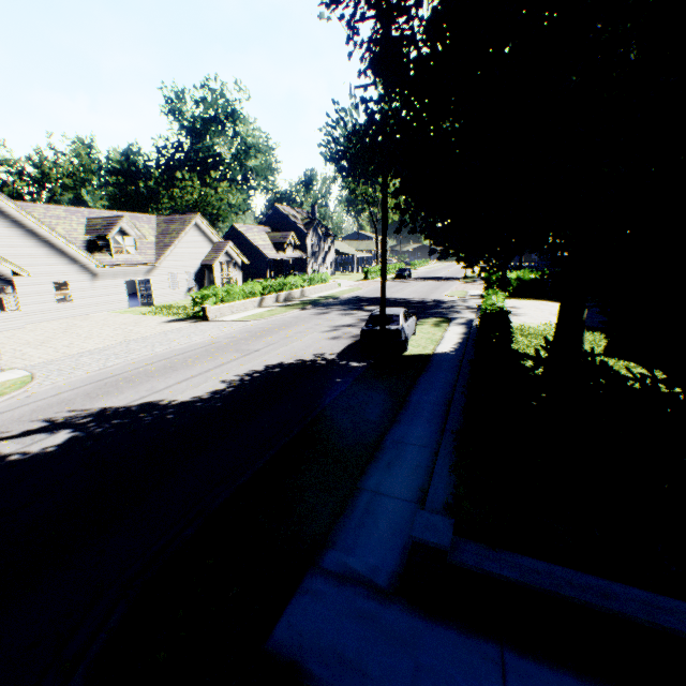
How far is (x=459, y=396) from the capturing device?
26.7 ft

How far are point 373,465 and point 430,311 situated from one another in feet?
62.1

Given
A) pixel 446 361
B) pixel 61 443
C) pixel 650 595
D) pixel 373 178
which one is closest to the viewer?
pixel 650 595

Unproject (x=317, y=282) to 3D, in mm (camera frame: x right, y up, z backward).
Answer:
(-2814, 6765, -38312)

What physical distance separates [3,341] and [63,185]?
67450 millimetres

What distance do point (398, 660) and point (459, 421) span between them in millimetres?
4186

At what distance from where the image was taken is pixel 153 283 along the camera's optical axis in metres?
29.2

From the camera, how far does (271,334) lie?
17.9 m

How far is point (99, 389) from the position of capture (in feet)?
35.9

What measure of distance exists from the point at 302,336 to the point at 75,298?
17758 mm

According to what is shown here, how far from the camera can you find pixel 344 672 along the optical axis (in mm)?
3441

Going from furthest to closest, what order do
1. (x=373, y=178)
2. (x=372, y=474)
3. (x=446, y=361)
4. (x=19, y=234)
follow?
(x=19, y=234) → (x=446, y=361) → (x=373, y=178) → (x=372, y=474)

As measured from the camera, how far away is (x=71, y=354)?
14.9m

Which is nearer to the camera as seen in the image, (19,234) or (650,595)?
(650,595)

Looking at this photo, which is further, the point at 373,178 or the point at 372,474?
the point at 373,178

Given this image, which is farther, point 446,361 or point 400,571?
point 446,361

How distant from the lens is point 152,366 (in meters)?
13.2

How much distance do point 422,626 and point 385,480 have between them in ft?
8.36

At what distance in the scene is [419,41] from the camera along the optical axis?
642cm

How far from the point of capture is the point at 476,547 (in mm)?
3980

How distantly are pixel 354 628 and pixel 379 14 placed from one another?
9.42m

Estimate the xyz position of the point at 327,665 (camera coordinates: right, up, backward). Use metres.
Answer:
(-0.16, -3.29, -3.50)

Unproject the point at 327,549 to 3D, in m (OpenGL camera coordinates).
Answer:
(-0.22, -2.93, -4.87)
